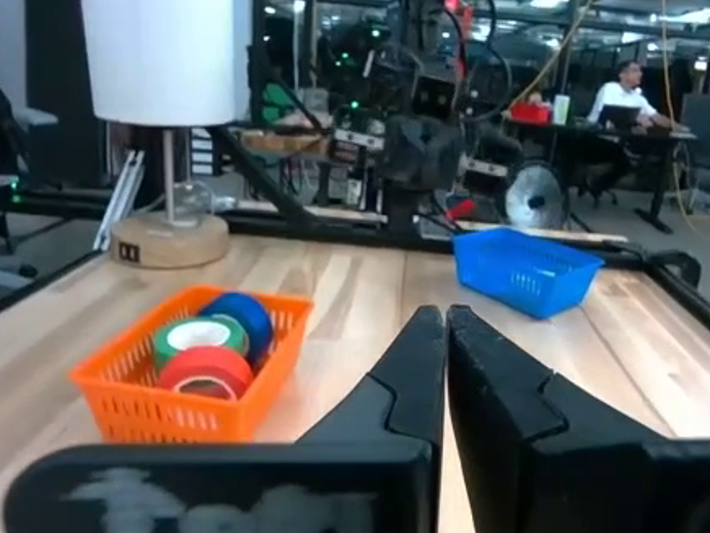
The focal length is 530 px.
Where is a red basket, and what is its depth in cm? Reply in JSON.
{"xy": [144, 413], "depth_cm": 31.5}
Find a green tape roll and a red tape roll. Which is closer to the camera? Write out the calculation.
Green tape roll: at (191, 331), depth: about 38.9 cm
Red tape roll: at (209, 370), depth: about 32.8 cm
Comparison: 32.8 < 38.9
Answer: red tape roll
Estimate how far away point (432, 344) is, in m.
0.09
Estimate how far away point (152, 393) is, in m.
0.31
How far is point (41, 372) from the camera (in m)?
0.41
